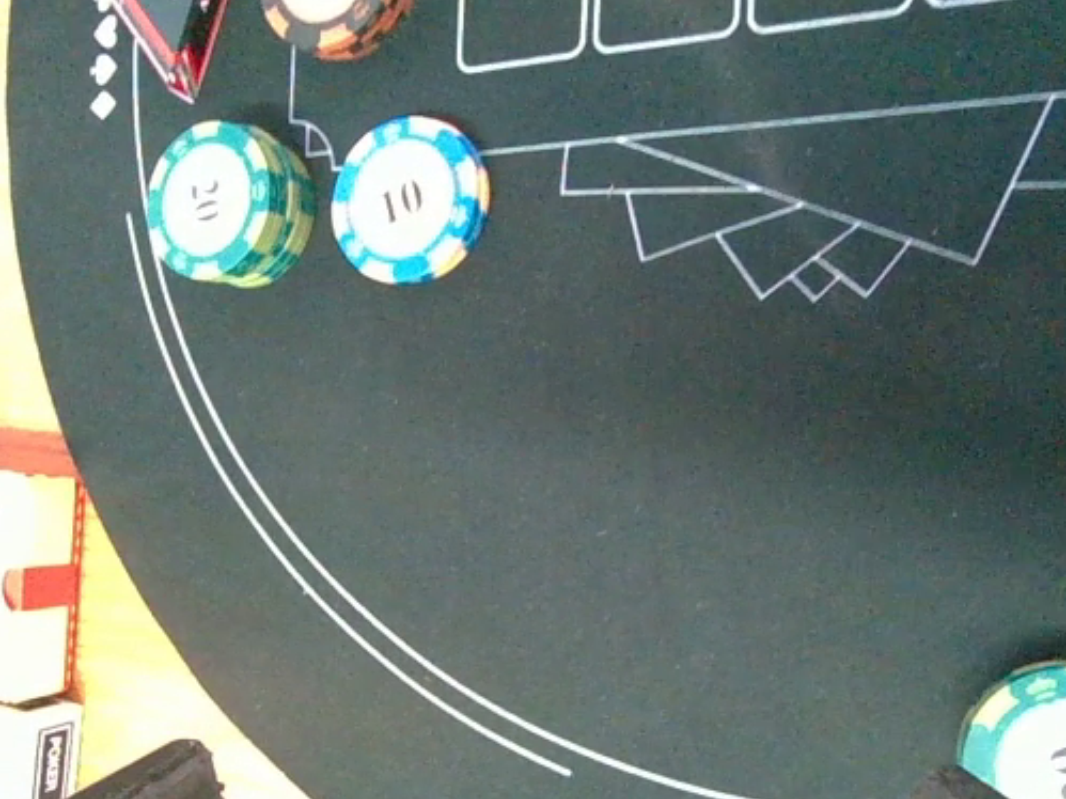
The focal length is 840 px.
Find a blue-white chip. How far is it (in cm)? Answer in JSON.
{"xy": [411, 197], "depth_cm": 20.2}
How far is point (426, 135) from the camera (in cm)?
20.2
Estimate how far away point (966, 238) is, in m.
0.17
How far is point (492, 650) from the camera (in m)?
0.20
